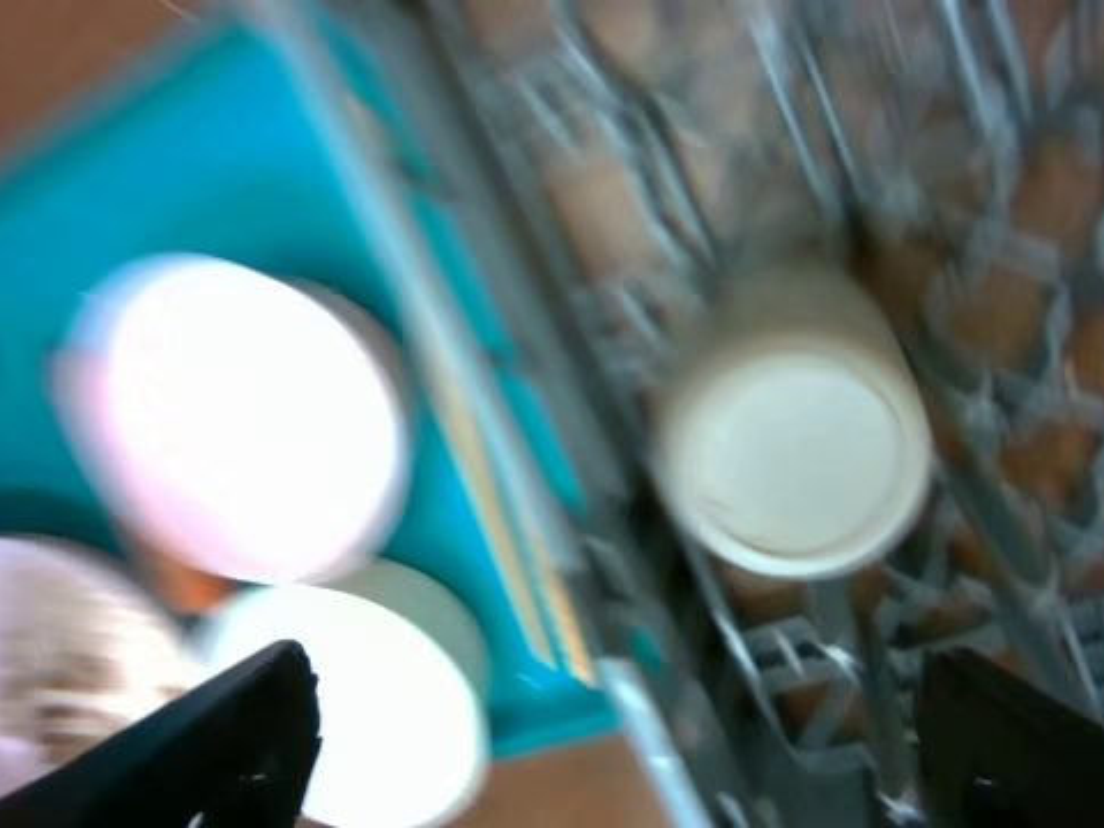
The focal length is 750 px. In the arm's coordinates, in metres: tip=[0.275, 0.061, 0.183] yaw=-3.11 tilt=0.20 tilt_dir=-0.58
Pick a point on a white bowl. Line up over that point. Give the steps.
White bowl: at (794, 458)
Going straight down, the gripper lands at: (672, 467)
Offset right in the picture: about 0.026 m
Offset up in the picture: about 0.004 m
Picture right, in the arm's axes = (cos(yaw), sin(yaw)) = (cos(-3.11), sin(-3.11)) = (-1.000, -0.032)
Picture up, in the arm's axes = (-sin(yaw), cos(yaw)) = (0.032, -1.000)
Move = offset right * picture right + offset up * picture up = 0.026 * (-1.000, -0.032) + 0.004 * (0.032, -1.000) = (-0.026, -0.005) m
Target = tip + move = (0.275, 0.061) + (-0.026, -0.005) = (0.249, 0.056) m
Distance to move = sqrt((-0.026)^2 + (-0.005)^2) = 0.026 m
Lined up already (within 0.02 m)? 0.026 >= 0.02, so no
